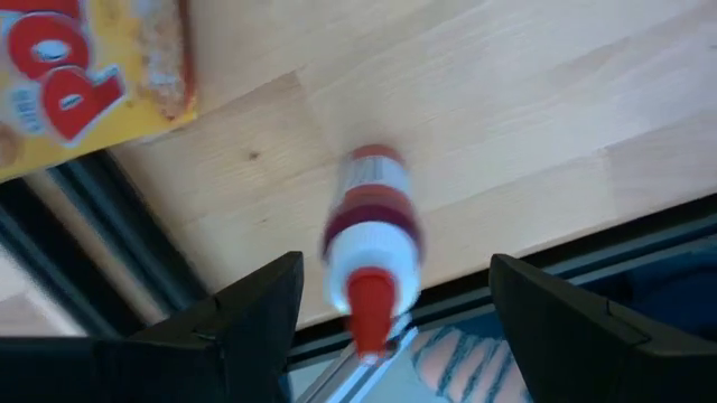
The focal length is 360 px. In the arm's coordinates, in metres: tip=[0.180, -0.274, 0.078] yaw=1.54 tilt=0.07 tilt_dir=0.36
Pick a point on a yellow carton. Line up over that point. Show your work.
Yellow carton: pixel (77, 67)
Going straight down, the gripper lands at: (395, 268)
Gap right in the picture ≈ -0.092 m
Gap up in the picture ≈ 0.057 m
Picture right, in the arm's axes = (cos(yaw), sin(yaw)) = (cos(1.54), sin(1.54)) = (0.031, 1.000)
Picture up, in the arm's axes = (-sin(yaw), cos(yaw)) = (-1.000, 0.031)
Move = gap right × picture right + gap up × picture up = -0.092 × (0.031, 1.000) + 0.057 × (-1.000, 0.031) = (-0.060, -0.090) m
Target = tip + move = (0.180, -0.274) + (-0.060, -0.090) = (0.120, -0.364) m
Distance to move = √((-0.060)² + (-0.090)²) = 0.108 m
Already lined up (within 0.02 m)? 0.108 ≥ 0.02, so no
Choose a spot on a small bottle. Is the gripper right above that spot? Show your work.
Small bottle: pixel (370, 228)
Going straight down, the gripper lands at: (395, 268)
Gap right in the picture ≈ -0.007 m
Gap up in the picture ≈ 0.016 m
Picture right, in the arm's axes = (cos(yaw), sin(yaw)) = (cos(1.54), sin(1.54)) = (0.031, 1.000)
Picture up, in the arm's axes = (-sin(yaw), cos(yaw)) = (-1.000, 0.031)
Move = gap right × picture right + gap up × picture up = -0.007 × (0.031, 1.000) + 0.016 × (-1.000, 0.031) = (-0.016, -0.007) m
Target = tip + move = (0.180, -0.274) + (-0.016, -0.007) = (0.164, -0.281) m
Distance to move = √((-0.016)² + (-0.007)²) = 0.017 m
Lined up (within 0.02 m)? 0.017 < 0.02, so yes
